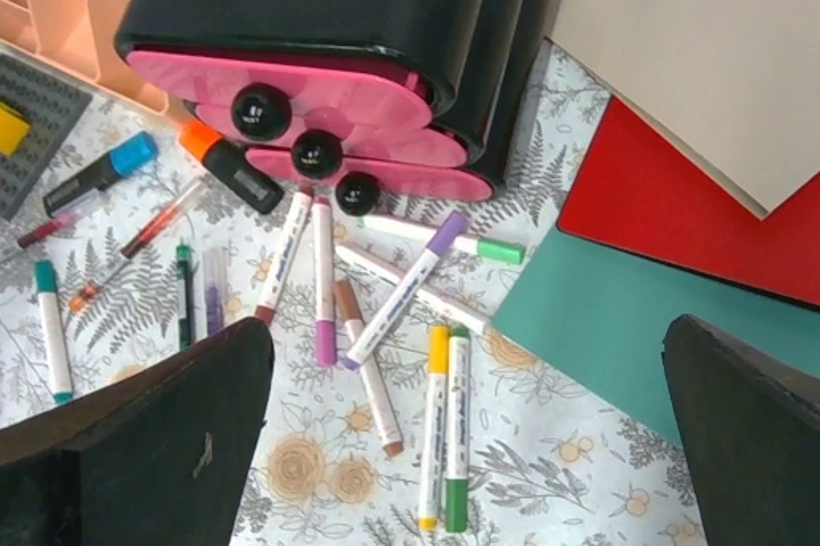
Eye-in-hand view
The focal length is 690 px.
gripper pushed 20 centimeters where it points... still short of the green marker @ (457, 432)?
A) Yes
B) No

B)

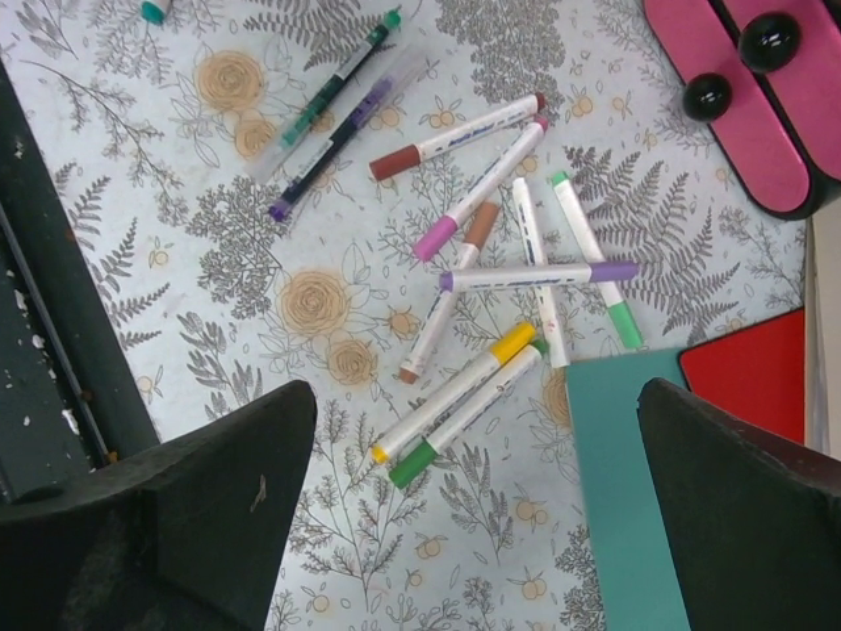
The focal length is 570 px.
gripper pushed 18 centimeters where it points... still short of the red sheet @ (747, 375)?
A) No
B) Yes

A)

